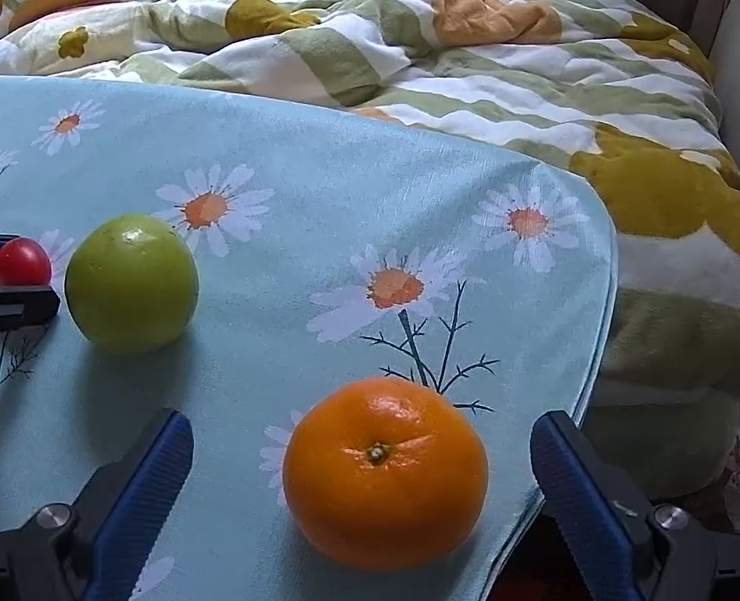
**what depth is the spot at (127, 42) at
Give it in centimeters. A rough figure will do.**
62 cm

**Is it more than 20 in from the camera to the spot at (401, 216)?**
no

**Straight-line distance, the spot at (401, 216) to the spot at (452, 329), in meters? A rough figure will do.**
0.06 m

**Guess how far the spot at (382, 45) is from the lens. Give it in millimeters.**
572 mm

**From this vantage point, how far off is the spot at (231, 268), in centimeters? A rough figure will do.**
20 cm

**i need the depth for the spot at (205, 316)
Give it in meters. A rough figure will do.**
0.19 m

